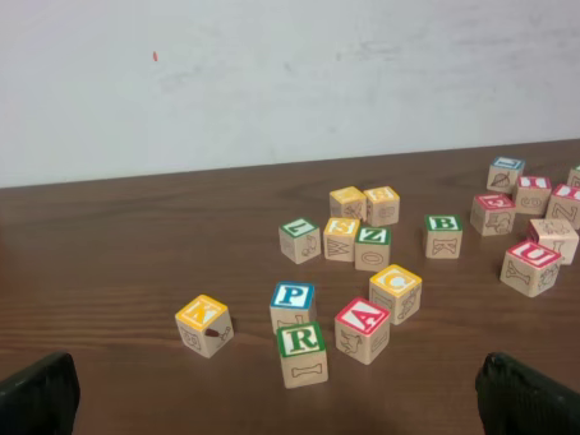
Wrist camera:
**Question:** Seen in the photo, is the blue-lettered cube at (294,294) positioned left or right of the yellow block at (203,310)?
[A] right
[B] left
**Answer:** [A]

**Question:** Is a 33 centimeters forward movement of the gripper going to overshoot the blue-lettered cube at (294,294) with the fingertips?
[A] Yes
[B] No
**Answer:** [A]

